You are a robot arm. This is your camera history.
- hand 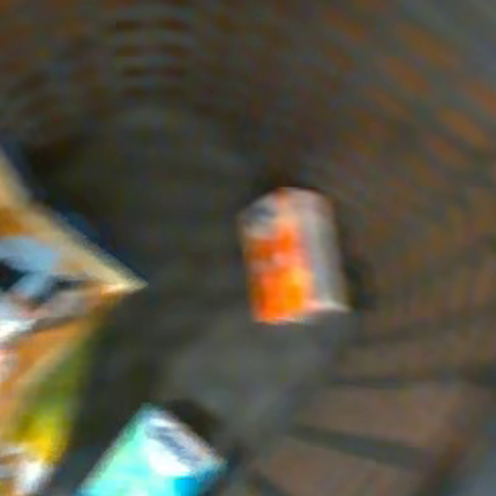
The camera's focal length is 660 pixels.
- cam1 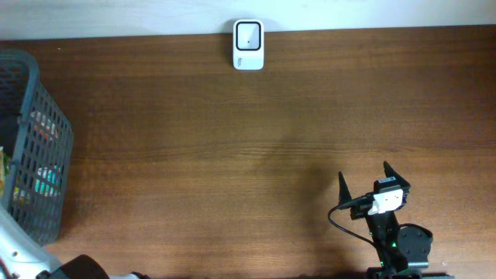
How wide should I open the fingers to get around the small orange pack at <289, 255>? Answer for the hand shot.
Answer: Just about 66 mm.
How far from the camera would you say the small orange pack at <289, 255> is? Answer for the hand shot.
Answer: Approximately 422 mm.
